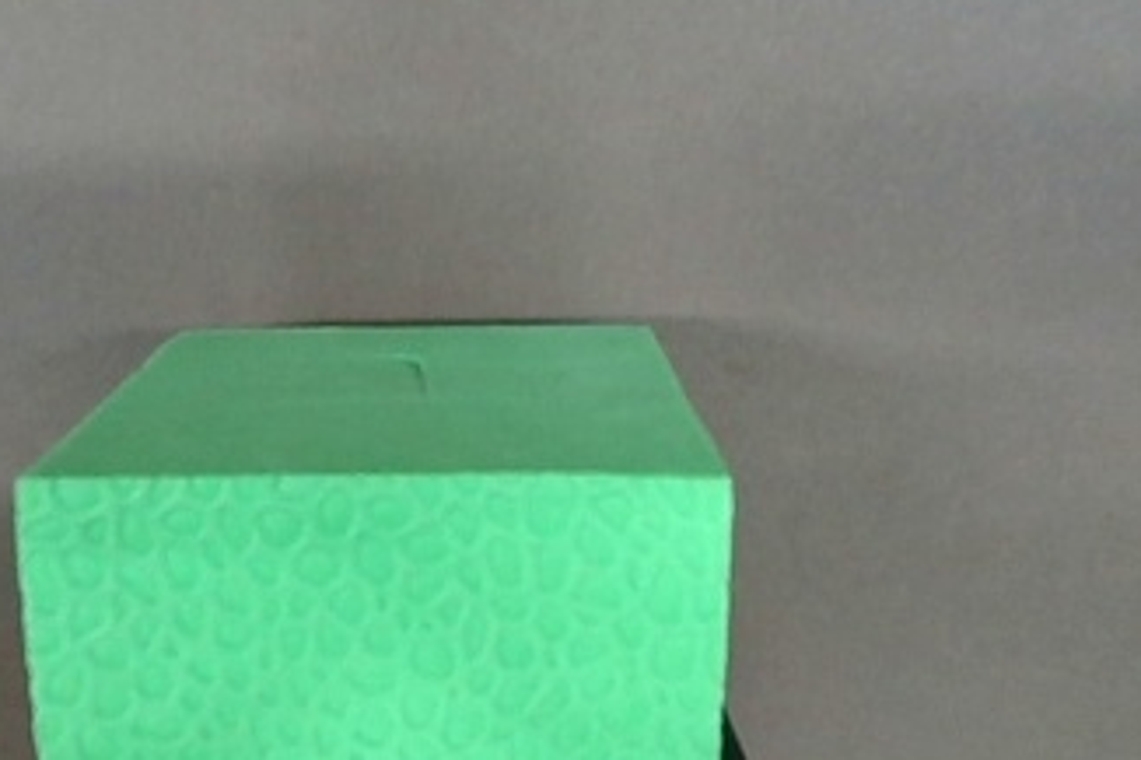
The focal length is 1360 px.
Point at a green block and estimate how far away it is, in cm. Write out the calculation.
Position in the image: (372, 597)
Endpoints: (38, 700), (724, 695)
Size in pixels = √((724 - 38)² + (700 - 695)²) = 686 px
True size ≈ 5.9 cm
Depth = focal length · true size / size in pixels = 1360 · 5.9 / 686 = 11.7 cm
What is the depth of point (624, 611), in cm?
11.4
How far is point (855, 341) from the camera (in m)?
0.185
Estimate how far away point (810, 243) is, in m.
0.183
